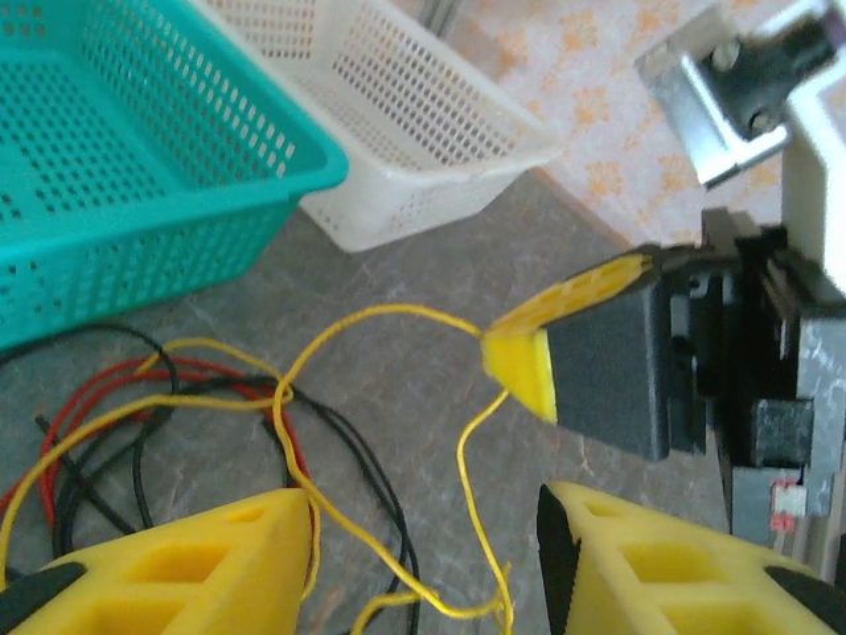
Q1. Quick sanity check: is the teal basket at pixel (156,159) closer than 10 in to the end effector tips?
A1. no

